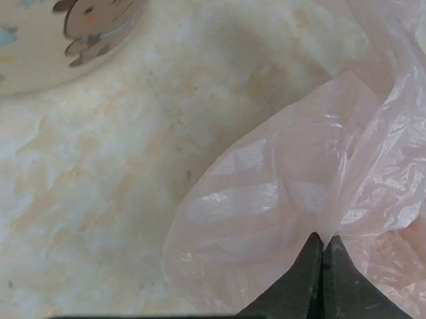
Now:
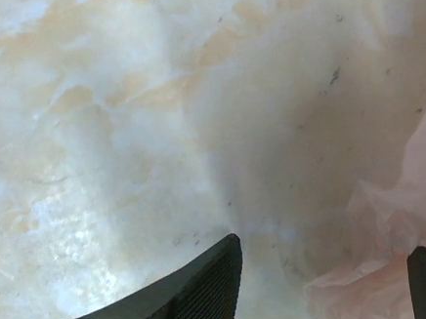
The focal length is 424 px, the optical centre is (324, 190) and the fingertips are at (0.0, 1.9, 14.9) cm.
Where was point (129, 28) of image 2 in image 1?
[78, 191]
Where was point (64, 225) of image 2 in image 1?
[77, 303]
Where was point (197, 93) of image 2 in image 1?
[124, 208]
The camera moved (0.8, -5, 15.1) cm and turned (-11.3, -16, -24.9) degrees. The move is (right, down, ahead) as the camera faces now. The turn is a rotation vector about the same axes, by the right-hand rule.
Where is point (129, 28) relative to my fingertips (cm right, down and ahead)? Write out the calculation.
Same point in image 1: (78, 191)
Lens distortion: small
With the camera's turn undone = (78, 191) rotated by (11.3, 16, 24.9) degrees = (246, 39)
Shift in x = 246 - 129 = 117 px
Pixels from centre = 246 - 324 = -78 px
Depth = (focal length * move right - pixels from centre * move ahead) / shift = (424 * 0.8 - (-78) * 15.1) / 117 = (339.2 - (-1177.8)) / 117 = 1517 / 117 = 13.0 cm
Right of the camera = (x - centre x) * depth / focal length = (129 - 324) * 13.0 / 424 = -6.0 cm
Down from the camera = (y - centre y) * depth / focal length = (28 - 190) * 13.0 / 424 = -5.0 cm
Offset = (right, down, depth) - fingertips = (-6.0, -5.0, 13.0) - (0.0, 1.9, 14.9) = (-6.0, -6.9, -1.9) cm
Would the fingertips close on that exact spot? no
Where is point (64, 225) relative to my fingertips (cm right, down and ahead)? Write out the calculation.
Same point in image 1: (77, 303)
Lens distortion: small
With the camera's turn undone = (77, 303) rotated by (11.3, 16, 24.9) degrees = (211, 135)
Shift in x = 211 - 64 = 147 px
Pixels from centre = 211 - 324 = -113 px
Depth = (focal length * move right - pixels from centre * move ahead) / shift = (424 * 0.8 - (-113) * 15.1) / 147 = (339.2 - (-1706.3)) / 147 = 2045.5 / 147 = 13.9 cm
Right of the camera = (x - centre x) * depth / focal length = (64 - 324) * 13.9 / 424 = -8.5 cm
Down from the camera = (y - centre y) * depth / focal length = (225 - 190) * 13.9 / 424 = 1.1 cm
Offset = (right, down, depth) - fingertips = (-8.5, 1.1, 13.9) - (0.0, 1.9, 14.9) = (-8.5, -0.8, -1.0) cm
Would the fingertips close on that exact spot? no
